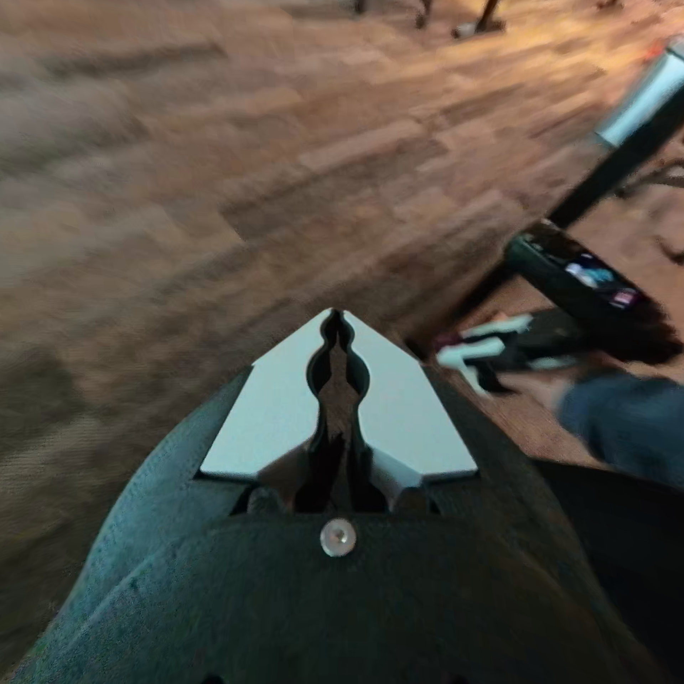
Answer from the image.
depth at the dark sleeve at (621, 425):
195 millimetres
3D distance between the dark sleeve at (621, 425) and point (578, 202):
537 millimetres
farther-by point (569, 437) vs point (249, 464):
701 millimetres
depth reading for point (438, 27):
1807 millimetres
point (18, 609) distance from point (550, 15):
4335 millimetres
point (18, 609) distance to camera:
451 millimetres
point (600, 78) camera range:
1989 millimetres
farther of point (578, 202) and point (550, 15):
point (550, 15)
